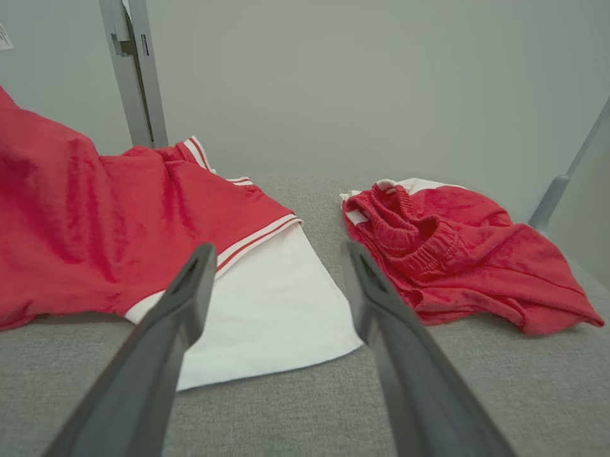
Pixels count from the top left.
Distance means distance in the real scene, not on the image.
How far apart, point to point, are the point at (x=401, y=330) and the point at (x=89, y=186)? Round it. About 27 centimeters
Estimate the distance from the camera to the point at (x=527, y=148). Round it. About 78 centimeters
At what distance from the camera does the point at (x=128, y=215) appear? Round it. About 25 centimeters
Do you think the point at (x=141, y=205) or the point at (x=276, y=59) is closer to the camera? The point at (x=141, y=205)
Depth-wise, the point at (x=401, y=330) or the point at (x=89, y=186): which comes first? The point at (x=401, y=330)
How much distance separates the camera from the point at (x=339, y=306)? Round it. About 22 centimeters
